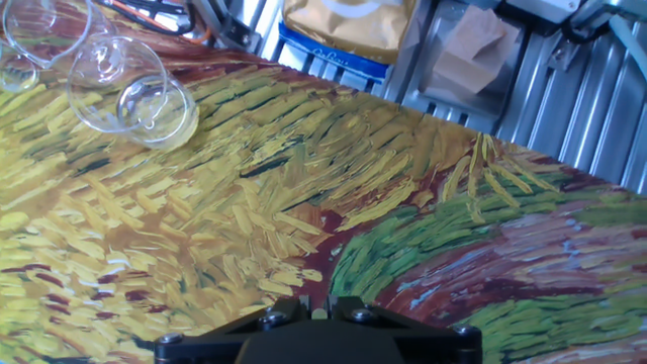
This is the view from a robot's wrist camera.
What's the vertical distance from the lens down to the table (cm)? The camera is at 53 centimetres.
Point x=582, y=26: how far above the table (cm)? It's 4 centimetres up.
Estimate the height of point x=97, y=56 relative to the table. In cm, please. Its height is 3 centimetres.
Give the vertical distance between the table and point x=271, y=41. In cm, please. It's 0 centimetres up.
